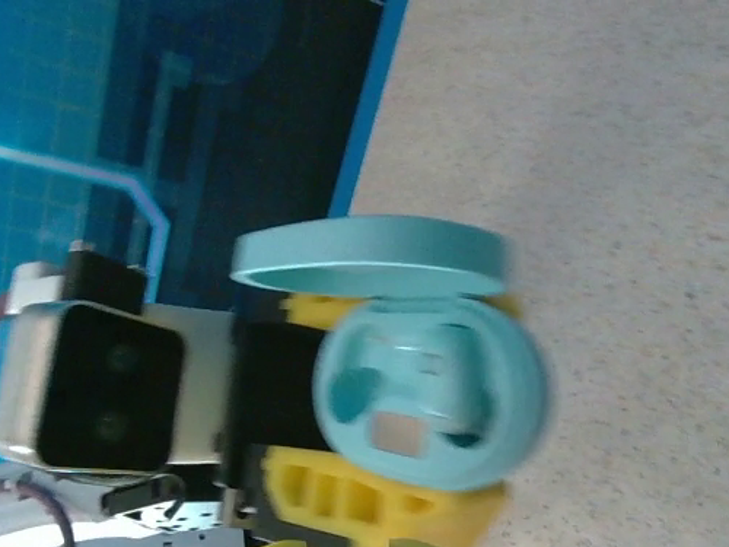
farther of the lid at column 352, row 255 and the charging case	the charging case
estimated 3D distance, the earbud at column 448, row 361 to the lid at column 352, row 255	3 cm
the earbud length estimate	2 cm
